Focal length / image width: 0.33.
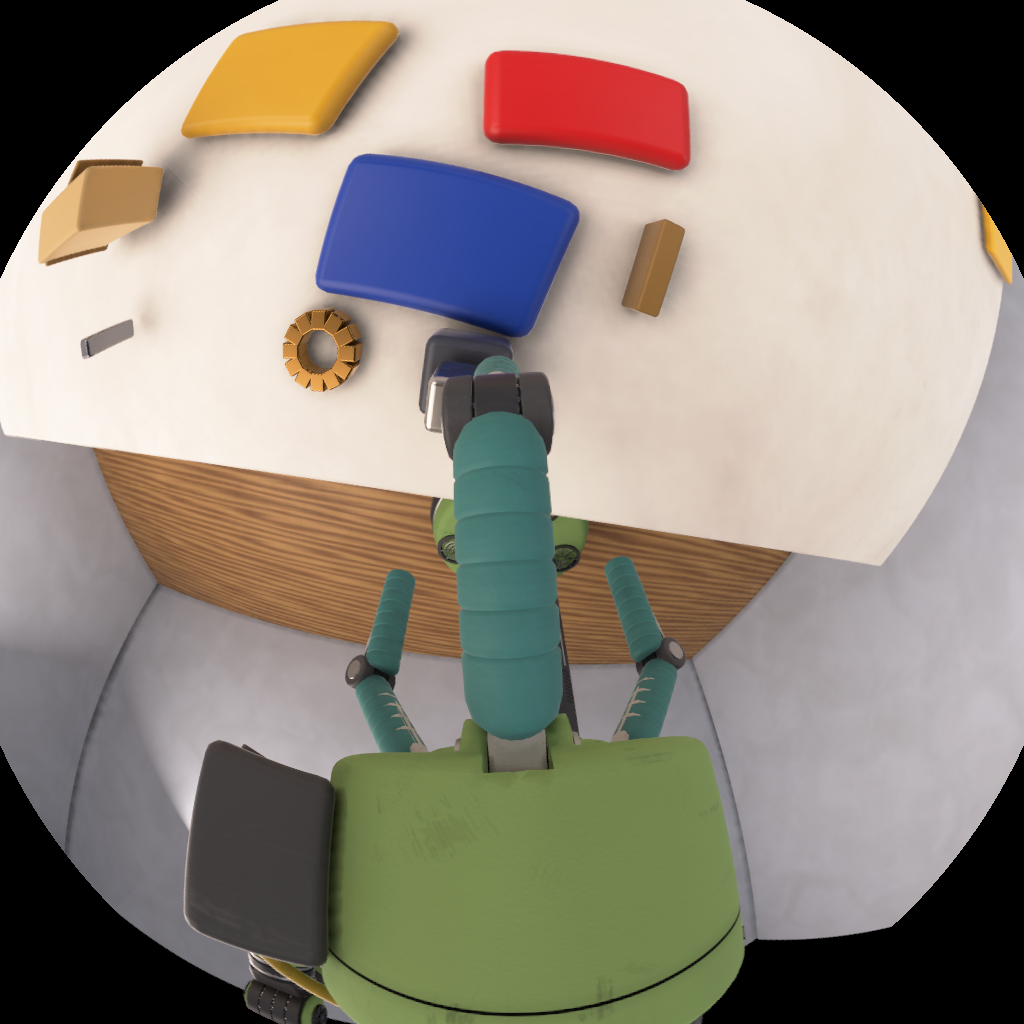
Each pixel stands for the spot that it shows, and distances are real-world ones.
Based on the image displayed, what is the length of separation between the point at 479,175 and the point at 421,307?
0.109 metres

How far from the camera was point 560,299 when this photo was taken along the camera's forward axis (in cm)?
23.2

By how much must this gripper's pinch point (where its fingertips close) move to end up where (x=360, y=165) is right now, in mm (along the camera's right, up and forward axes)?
(-103, 245, -4)

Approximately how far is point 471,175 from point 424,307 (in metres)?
0.106

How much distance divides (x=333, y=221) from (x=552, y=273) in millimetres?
167

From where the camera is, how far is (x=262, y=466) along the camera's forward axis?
0.308m

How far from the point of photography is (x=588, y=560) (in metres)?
1.550

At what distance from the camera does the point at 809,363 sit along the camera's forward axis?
0.821 feet

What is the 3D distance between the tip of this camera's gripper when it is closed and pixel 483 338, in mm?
149

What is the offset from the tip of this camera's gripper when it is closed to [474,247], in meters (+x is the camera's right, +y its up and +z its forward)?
(-0.023, 0.184, 0.048)

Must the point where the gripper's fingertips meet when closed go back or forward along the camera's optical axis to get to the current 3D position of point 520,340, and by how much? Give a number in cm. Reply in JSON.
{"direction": "forward", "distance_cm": 12.0}

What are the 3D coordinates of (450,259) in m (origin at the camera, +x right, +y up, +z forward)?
(-0.042, 0.173, 0.186)

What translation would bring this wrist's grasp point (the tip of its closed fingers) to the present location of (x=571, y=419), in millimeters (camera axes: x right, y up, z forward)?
(57, 89, 167)

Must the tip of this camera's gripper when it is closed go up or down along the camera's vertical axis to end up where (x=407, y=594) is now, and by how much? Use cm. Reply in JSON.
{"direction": "down", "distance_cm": 3.1}

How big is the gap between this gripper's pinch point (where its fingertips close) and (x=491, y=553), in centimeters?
9.2

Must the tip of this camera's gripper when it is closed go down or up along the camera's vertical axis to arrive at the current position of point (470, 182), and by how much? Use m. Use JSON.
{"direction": "up", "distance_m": 0.224}

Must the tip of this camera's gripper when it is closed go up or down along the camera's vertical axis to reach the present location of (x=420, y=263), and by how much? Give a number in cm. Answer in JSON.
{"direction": "up", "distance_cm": 17.6}

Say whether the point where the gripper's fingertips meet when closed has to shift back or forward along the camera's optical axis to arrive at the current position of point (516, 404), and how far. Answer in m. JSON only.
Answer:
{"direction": "back", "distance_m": 0.087}

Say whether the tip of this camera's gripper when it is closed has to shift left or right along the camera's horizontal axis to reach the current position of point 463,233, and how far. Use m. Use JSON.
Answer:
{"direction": "left", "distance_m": 0.031}

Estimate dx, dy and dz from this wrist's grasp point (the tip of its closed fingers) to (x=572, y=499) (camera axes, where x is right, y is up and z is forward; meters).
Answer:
(0.067, 0.018, 0.225)
